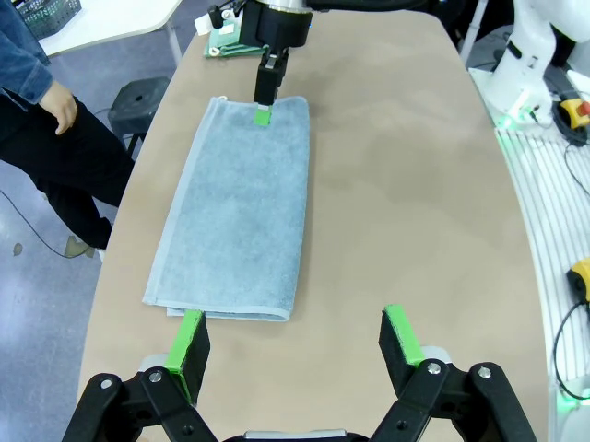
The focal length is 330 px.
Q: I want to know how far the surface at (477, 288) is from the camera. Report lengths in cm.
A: Roughly 37.5 cm.
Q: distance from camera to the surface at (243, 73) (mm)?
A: Looks like 575 mm.
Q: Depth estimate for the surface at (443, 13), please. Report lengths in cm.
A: 186.9 cm or so.
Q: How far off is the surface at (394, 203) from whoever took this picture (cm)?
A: Roughly 43.5 cm from the viewpoint.
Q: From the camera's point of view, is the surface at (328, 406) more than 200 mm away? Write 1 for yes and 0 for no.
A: 1
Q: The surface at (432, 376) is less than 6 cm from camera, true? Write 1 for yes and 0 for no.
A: 0
